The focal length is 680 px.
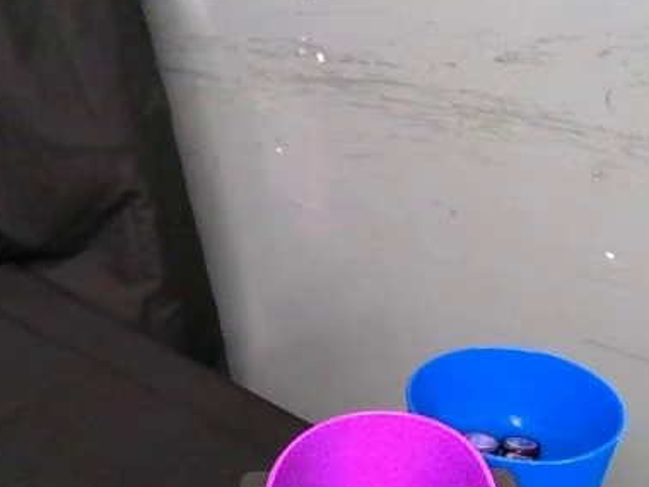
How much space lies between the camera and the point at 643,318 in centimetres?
55.2

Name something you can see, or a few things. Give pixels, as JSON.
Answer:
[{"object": "blue cup", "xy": [586, 474]}]

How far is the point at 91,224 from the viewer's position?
29.19 inches

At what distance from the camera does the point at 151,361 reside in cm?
55.0

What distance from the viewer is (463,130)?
60.9 centimetres

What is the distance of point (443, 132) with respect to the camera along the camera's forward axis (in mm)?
627

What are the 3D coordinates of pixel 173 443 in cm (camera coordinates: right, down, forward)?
(-10.4, 13.8, 45.9)

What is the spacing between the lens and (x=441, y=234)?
0.68 meters

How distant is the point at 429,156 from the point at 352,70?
117mm

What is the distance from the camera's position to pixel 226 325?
106.5 centimetres

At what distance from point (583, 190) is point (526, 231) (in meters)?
0.07

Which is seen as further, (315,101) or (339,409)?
(339,409)

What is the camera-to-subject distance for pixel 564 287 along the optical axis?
1.955 feet

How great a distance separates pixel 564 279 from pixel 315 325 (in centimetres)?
38.3

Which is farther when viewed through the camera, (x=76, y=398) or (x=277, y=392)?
(x=277, y=392)

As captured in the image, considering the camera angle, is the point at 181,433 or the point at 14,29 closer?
the point at 181,433

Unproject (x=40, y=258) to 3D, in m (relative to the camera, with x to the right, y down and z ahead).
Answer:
(-0.317, 0.018, 0.750)

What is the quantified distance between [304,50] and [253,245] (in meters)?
0.30
